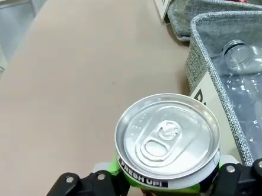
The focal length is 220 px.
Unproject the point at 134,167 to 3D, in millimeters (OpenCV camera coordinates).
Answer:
(1, 35, 104)

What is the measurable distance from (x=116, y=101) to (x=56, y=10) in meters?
0.34

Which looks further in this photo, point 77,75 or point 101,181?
point 77,75

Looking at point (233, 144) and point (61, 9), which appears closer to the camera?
point (233, 144)

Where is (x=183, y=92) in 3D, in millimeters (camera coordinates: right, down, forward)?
(73, -8, 294)

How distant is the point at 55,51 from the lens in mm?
367

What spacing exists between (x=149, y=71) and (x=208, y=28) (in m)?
0.11

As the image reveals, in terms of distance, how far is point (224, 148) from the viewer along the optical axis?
170 millimetres

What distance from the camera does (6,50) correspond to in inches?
59.16

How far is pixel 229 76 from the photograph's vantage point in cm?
28.5

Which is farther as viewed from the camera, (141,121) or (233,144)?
(233,144)

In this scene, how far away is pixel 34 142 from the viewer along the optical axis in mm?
250

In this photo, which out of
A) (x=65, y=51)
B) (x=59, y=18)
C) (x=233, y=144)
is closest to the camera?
(x=233, y=144)

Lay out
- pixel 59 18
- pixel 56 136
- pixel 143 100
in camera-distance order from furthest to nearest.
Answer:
pixel 59 18
pixel 56 136
pixel 143 100

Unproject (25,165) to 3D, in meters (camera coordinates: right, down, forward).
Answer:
(-0.127, 0.081, 0.230)

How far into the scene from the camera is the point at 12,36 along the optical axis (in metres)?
1.55

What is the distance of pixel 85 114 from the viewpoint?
10.89 inches

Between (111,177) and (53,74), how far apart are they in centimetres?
26.0

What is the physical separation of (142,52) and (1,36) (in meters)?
1.53

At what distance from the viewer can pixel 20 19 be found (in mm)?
1615

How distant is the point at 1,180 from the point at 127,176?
196 millimetres

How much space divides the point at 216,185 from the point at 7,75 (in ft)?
1.19

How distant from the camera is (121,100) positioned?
289 millimetres
